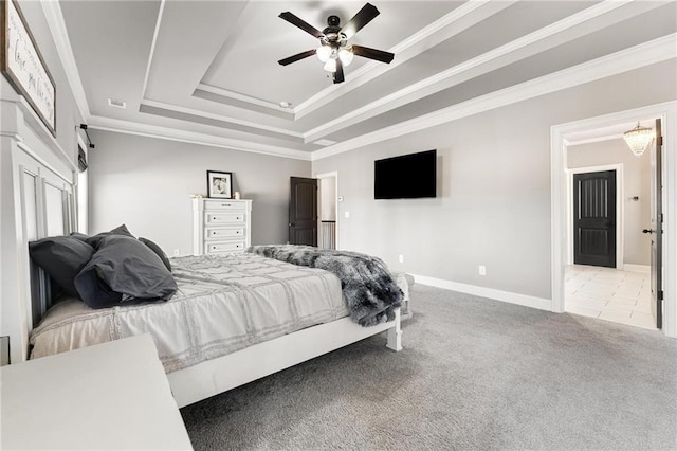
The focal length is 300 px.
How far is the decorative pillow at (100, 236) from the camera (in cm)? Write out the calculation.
Edges: (85, 242), (129, 230)
Real size ≈ 28.4 cm
Size in pixels = √((129 - 85)² + (242 - 230)²) = 46 px
Distance from the camera = focal length · real size / size in pixels = 300 · 28.4 / 46 = 185.2 cm
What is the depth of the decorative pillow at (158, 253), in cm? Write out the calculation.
Edges: (140, 237), (172, 270)
Real size ≈ 34.1 cm
Size in pixels = √((172 - 140)² + (270 - 237)²) = 46 px
Distance from the camera = focal length · real size / size in pixels = 300 · 34.1 / 46 = 222.4 cm
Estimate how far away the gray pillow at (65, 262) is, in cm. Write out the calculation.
Edges: (28, 250), (94, 250)
Real size ≈ 29.9 cm
Size in pixels = 94 - 28 = 66 px
Distance from the camera = focal length · real size / size in pixels = 300 · 29.9 / 66 = 135.9 cm
